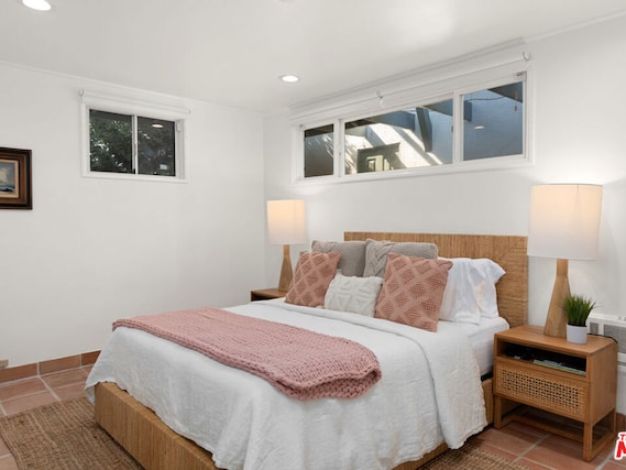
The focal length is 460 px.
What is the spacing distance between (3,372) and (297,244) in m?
2.70

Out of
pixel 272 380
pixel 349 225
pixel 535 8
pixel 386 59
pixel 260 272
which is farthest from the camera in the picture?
pixel 260 272

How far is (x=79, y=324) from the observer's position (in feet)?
12.7

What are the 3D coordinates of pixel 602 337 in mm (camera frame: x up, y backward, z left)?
(-584, -2625, -1652)

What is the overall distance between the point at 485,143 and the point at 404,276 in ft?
4.20

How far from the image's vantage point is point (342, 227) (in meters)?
4.28

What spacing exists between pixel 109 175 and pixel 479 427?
3440mm

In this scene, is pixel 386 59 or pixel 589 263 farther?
pixel 386 59

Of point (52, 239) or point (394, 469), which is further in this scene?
point (52, 239)

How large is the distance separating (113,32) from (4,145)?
136 centimetres

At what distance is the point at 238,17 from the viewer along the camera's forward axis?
2.69 meters

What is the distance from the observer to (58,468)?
232 cm

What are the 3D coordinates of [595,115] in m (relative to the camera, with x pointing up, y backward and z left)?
(0.71, -2.74, -1.68)

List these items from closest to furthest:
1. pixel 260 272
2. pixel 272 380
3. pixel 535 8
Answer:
pixel 272 380, pixel 535 8, pixel 260 272

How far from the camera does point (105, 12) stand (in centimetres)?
264

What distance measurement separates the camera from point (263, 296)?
13.9 feet

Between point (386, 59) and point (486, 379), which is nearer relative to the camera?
point (486, 379)

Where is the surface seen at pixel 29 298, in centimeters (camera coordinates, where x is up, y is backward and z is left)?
(-50, -362, 222)

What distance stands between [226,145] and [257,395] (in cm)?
351

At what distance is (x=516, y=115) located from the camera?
10.4 feet

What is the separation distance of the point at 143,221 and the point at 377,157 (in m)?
2.20

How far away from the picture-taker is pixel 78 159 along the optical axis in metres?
3.85

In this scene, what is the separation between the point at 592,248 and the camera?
2491mm
